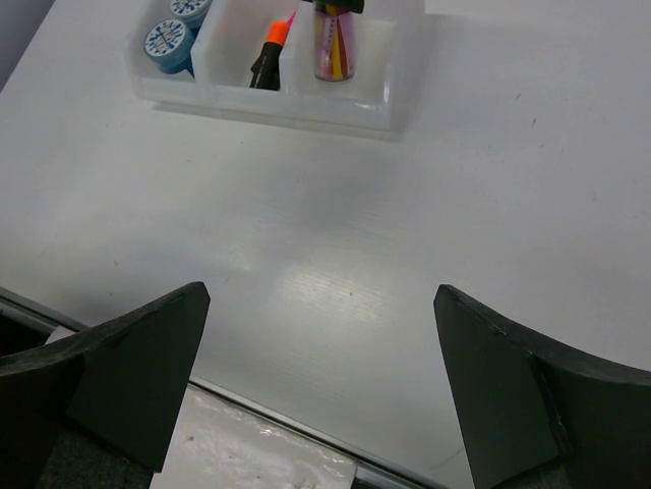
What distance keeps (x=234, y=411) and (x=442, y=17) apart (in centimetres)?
51.5

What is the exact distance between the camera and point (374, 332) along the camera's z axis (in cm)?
39.8

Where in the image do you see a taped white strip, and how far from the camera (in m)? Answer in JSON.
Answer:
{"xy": [264, 448], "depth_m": 0.389}

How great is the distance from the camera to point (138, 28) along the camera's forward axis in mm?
513

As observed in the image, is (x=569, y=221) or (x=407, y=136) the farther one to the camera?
(x=407, y=136)

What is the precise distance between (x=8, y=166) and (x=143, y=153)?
248 millimetres

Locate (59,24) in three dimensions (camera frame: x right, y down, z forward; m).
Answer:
(-0.478, -0.375, 0.685)

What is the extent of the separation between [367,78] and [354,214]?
17.6 centimetres

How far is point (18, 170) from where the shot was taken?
60.1 cm

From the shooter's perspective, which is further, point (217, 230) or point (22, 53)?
point (22, 53)

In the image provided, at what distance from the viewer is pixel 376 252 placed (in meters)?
0.423

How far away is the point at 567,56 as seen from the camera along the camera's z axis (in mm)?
434

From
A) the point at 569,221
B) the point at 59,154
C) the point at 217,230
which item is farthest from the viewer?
the point at 59,154

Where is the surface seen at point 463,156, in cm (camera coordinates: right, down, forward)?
(13.9, -9.2, 43.0)

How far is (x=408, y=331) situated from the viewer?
39.1 centimetres

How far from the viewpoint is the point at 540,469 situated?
74 mm

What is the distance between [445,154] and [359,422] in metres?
0.290

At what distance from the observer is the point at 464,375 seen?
11.6 cm
